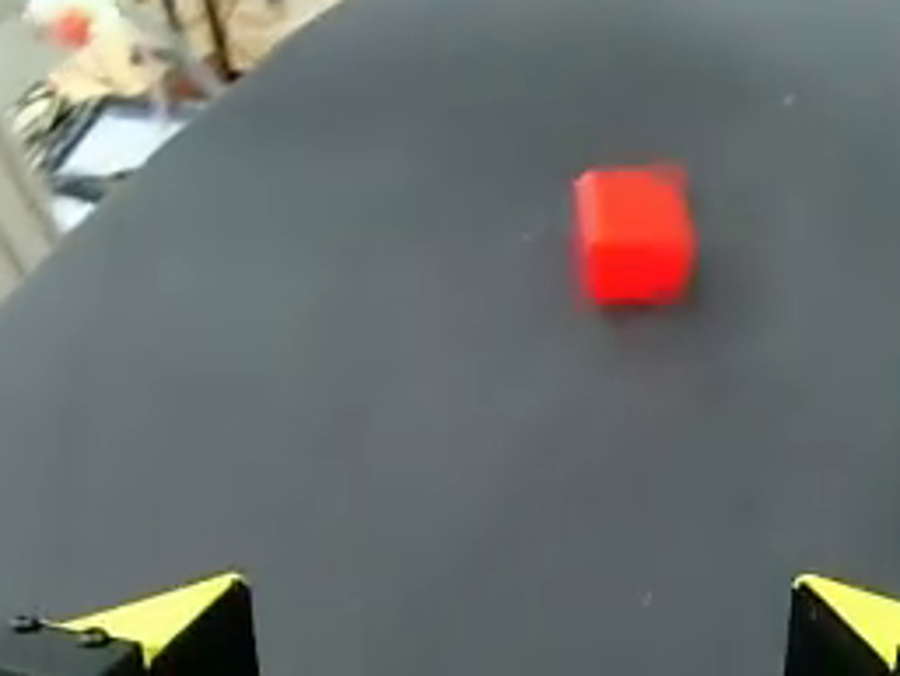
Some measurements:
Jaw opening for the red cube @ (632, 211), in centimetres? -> 4 cm.
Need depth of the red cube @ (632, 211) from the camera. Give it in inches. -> 9 in.
